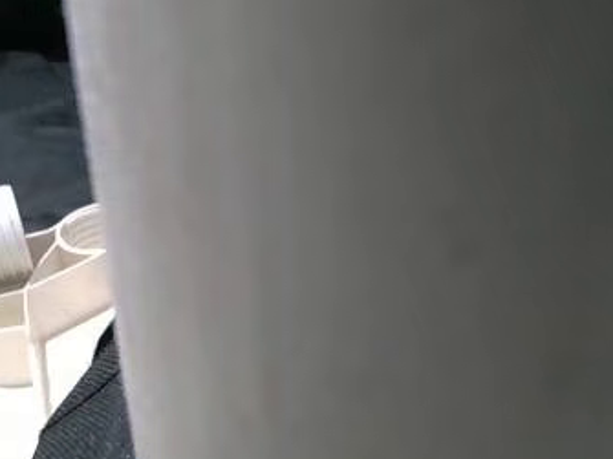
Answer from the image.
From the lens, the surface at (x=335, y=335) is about 2 inches away.
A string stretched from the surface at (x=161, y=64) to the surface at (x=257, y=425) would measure 1 inch.
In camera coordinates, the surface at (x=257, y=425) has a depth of 2 inches.
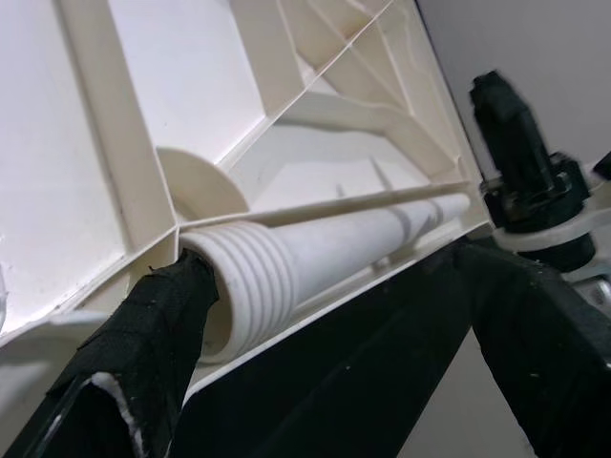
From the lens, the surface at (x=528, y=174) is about 9 inches away.
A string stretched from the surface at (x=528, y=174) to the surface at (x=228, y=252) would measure 8 inches.
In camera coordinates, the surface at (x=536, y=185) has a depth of 9 inches.
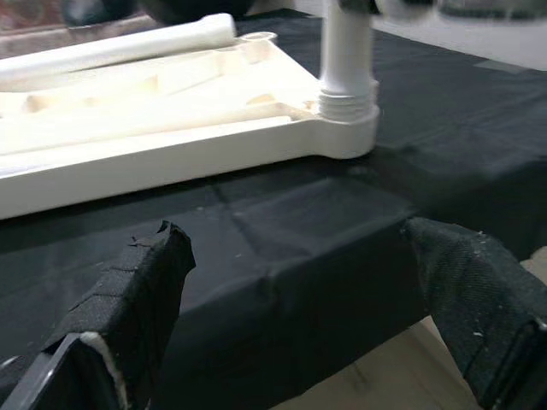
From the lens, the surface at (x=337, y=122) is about 11 inches away.
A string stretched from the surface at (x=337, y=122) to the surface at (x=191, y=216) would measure 5 inches.
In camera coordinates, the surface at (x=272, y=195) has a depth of 10 inches.
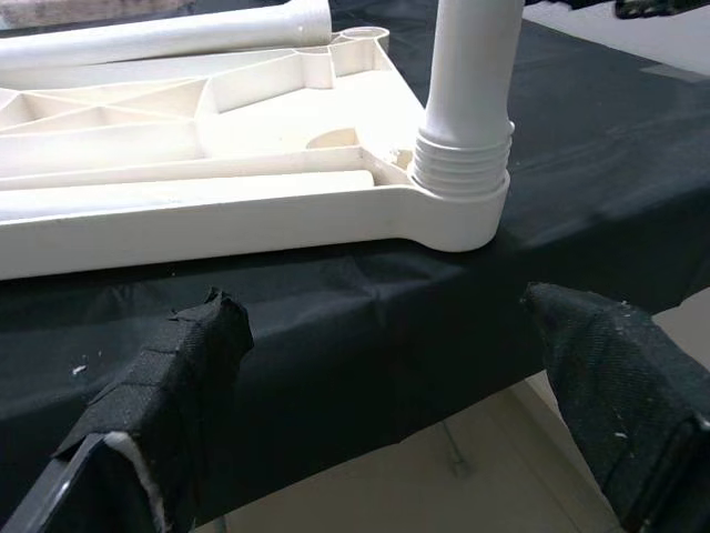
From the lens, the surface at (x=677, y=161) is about 11 inches away.
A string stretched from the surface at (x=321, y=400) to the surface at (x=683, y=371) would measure 6 inches.
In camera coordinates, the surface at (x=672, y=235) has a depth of 10 inches.
